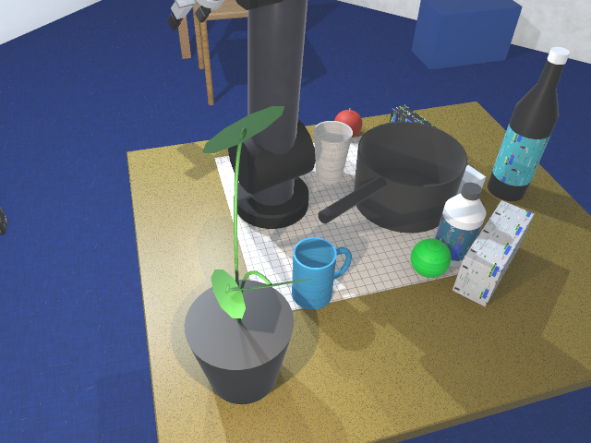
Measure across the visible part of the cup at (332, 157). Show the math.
True size ≈ 12.5 cm
Edges: (332, 121), (332, 184)
Apparent size = 184 − 121 = 63 px
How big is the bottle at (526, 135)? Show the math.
True size ≈ 30.4 cm
Edges: (499, 198), (564, 48)
Apparent size = √((564 − 499)² + (198 − 48)²) = 163 px
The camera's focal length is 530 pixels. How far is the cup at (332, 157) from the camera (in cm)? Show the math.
Distance = focal length × true size / apparent size = 530 × 12.5 / 63 = 105.2 cm
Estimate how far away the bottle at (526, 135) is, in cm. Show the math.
Distance = focal length × true size / apparent size = 530 × 30.4 / 163 = 98.8 cm
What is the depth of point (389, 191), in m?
0.935
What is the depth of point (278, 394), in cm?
75.3
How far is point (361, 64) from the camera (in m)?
3.009
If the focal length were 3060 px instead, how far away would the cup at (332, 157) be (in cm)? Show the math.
Distance = focal length × true size / apparent size = 3060 × 12.5 / 63 = 607.1 cm
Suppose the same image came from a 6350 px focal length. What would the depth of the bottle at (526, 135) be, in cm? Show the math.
Distance = focal length × true size / apparent size = 6350 × 30.4 / 163 = 1184.3 cm
